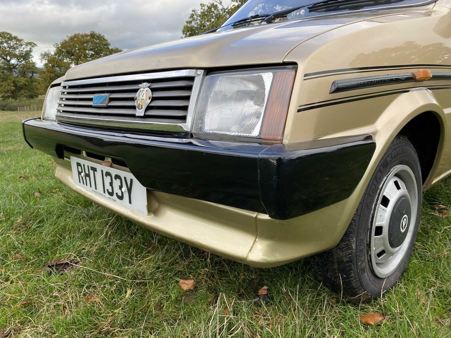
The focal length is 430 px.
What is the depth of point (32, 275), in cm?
199.8
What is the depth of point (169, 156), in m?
1.415
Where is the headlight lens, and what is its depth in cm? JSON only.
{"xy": [245, 104], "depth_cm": 142.5}
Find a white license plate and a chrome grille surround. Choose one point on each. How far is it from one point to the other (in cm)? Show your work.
White license plate: at (110, 184), depth ≈ 182.9 cm
Chrome grille surround: at (122, 100), depth ≈ 175.7 cm
Gap in the image plane ≈ 34.9 cm
Depth gap = 182.9 - 175.7 = 7.2 cm
Straight-line distance = sqrt(gap in the image plane^2 + depth gap^2) = sqrt(34.9^2 + 7.2^2) = 35.6 cm
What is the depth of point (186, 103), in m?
1.531
